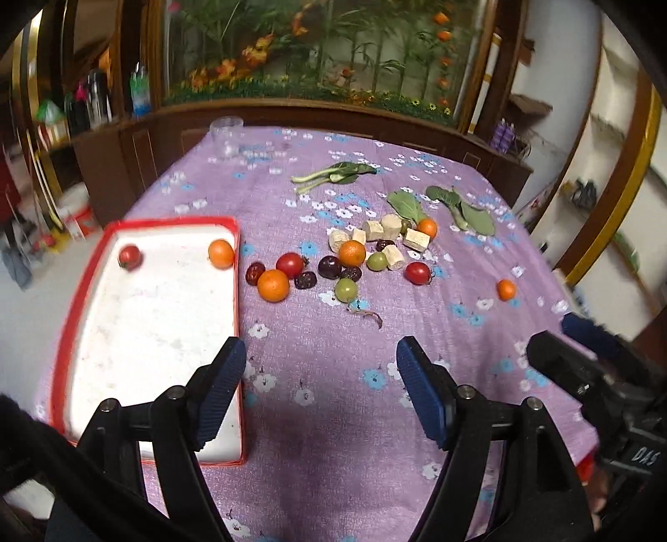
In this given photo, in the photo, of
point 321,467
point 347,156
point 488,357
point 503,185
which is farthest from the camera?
point 503,185

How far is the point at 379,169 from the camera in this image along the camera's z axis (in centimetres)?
56.4

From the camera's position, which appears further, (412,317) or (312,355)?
(412,317)

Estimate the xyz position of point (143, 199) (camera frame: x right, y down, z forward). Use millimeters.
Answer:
(-333, -138, 386)

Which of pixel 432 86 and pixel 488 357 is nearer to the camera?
pixel 488 357

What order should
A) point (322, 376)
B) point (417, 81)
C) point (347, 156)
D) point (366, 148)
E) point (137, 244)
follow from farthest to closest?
1. point (417, 81)
2. point (366, 148)
3. point (347, 156)
4. point (137, 244)
5. point (322, 376)

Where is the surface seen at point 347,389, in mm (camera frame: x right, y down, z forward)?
(26, 111, 228)

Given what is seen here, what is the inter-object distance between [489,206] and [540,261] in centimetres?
20.2

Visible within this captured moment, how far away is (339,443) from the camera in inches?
7.47

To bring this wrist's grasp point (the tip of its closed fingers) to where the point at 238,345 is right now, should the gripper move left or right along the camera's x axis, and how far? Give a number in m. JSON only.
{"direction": "left", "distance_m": 0.033}

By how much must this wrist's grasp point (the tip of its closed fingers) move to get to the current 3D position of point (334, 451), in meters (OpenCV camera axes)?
(0.013, 0.120, 0.054)

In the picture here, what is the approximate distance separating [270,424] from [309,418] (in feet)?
0.12

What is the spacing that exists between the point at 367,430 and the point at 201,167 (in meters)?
0.56

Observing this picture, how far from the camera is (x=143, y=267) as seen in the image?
27.8 centimetres

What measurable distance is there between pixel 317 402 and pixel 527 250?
0.54 m

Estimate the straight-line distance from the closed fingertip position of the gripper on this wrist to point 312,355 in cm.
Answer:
12.7

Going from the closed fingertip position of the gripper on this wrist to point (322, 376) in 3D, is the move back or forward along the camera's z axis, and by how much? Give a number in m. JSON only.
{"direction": "forward", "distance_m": 0.104}

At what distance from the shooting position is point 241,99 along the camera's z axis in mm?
1082

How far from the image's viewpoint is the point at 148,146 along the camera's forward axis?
1105 mm

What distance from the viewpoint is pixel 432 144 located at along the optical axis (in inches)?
51.70

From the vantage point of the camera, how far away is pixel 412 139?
4.226 ft

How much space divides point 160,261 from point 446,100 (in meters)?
1.66

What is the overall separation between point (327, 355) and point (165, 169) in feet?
5.24

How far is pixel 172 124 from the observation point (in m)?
1.08

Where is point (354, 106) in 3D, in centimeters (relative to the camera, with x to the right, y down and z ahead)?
(18.6, -89.2, 116.4)

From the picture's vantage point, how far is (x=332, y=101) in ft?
3.80

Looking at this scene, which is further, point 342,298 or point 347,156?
point 347,156
